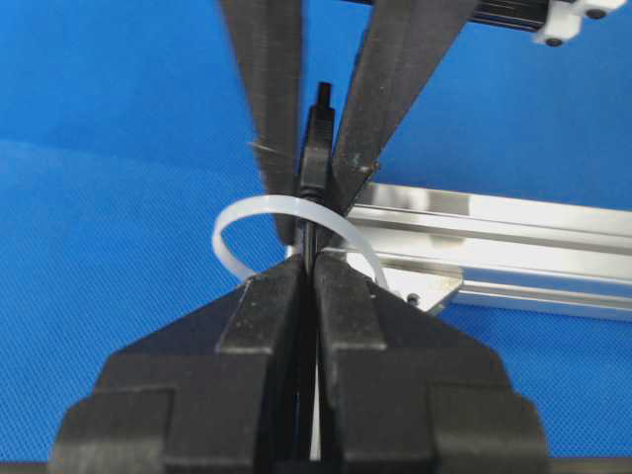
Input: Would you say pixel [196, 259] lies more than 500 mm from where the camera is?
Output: Nope
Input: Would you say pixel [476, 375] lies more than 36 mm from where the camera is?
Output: Yep
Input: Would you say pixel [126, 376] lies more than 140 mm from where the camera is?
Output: Nope
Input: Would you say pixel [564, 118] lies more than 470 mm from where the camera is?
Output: Nope
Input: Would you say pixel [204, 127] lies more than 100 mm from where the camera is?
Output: Yep
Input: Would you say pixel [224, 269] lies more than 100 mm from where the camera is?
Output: Yep
